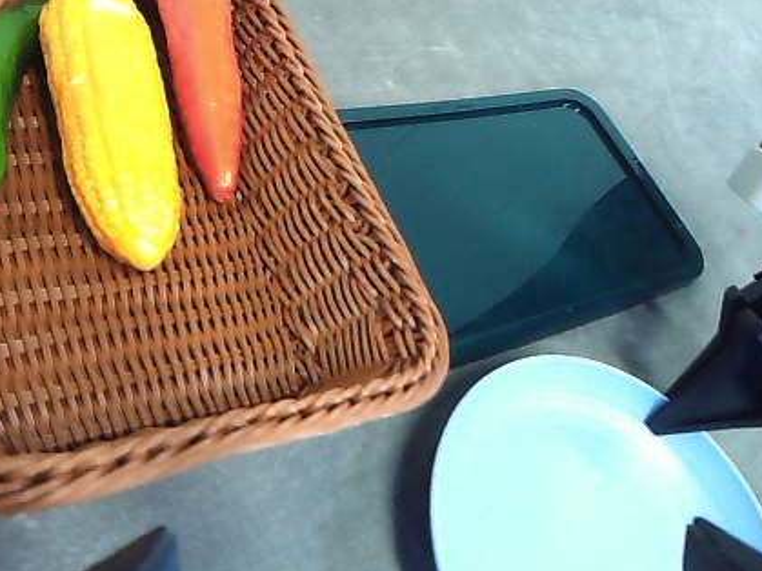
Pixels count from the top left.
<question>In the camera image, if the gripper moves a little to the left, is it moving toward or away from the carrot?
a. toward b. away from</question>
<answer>a.</answer>
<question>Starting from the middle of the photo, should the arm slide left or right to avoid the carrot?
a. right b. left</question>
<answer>a.</answer>
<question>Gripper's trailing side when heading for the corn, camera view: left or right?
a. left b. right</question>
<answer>b.</answer>
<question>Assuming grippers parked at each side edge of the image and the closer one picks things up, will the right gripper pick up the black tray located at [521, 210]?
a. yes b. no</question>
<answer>a.</answer>
